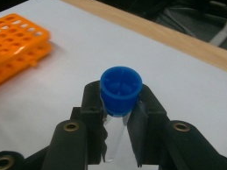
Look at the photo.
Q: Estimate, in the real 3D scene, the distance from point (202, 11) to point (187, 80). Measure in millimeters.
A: 1488 mm.
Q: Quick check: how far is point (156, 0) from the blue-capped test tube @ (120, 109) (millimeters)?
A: 1744 mm.
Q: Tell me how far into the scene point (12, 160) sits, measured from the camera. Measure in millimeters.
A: 53 mm.
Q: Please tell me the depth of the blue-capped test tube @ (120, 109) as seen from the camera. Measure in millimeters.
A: 86 mm.
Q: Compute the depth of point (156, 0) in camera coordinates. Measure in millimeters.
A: 1636 mm.
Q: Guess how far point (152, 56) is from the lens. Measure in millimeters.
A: 371 mm.
